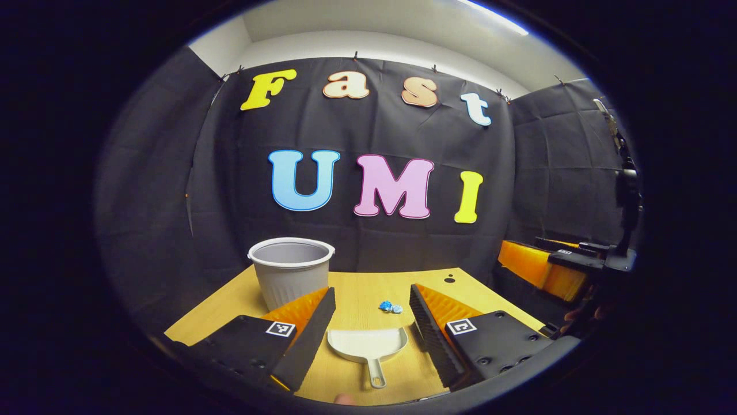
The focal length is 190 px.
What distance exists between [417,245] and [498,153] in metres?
0.682

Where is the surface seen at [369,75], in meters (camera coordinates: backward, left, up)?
(-0.643, -0.001, 0.731)

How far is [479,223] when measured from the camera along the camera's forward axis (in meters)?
0.800

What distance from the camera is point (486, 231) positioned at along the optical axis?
808 mm

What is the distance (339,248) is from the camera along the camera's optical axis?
0.757 metres

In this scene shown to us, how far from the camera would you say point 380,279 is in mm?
725

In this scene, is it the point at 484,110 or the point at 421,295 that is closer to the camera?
the point at 421,295

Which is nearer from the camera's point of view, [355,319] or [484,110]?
[355,319]

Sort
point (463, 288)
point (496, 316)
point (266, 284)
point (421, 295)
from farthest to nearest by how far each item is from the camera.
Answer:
1. point (463, 288)
2. point (266, 284)
3. point (421, 295)
4. point (496, 316)

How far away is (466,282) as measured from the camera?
664mm

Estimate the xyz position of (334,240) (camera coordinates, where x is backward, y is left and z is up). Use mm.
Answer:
(-749, 146, -132)

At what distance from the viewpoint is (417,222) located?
77.2 centimetres

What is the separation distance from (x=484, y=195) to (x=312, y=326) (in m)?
0.935

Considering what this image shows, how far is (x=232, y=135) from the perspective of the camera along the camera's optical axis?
0.617m

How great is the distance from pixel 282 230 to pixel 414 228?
56.7 cm

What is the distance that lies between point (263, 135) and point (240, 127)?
16.5cm

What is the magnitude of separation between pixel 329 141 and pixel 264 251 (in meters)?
0.522

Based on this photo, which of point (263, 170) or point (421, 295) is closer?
point (421, 295)

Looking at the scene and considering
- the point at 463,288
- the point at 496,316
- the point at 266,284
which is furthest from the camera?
the point at 463,288

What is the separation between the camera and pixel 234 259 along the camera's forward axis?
0.704 m

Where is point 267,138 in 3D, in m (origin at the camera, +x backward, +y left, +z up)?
(-0.643, 0.435, 0.357)

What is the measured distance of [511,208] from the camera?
801mm

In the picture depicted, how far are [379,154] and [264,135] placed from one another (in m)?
0.511
